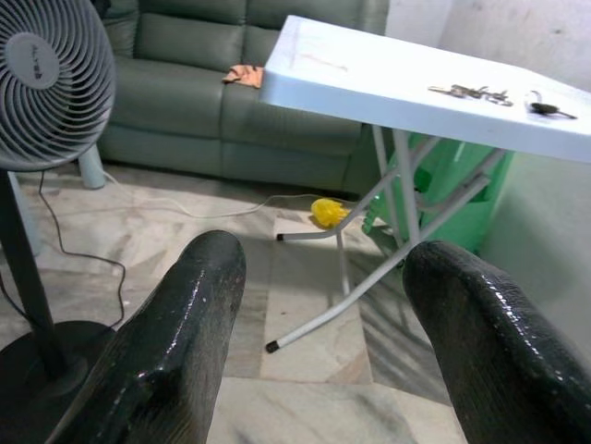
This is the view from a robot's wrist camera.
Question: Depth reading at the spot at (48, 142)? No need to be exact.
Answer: 47 cm

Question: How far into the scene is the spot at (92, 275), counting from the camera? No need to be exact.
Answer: 107 cm

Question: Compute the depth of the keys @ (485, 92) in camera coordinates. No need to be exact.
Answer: 59 cm

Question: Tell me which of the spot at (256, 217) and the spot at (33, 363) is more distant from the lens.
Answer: The spot at (256, 217)

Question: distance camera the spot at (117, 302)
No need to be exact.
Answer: 101 cm

